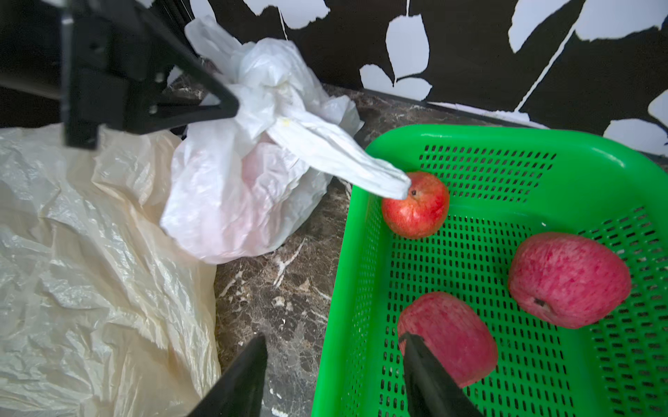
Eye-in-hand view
**Please tell me whether the green basket near x=506, y=135 or pixel x=521, y=200 is farther from the camera.**
pixel x=521, y=200

**What's the depth of pixel x=208, y=217 in this frame?**
20.4 centimetres

**Which is closer: pixel x=280, y=220, pixel x=491, y=122?**
pixel x=280, y=220

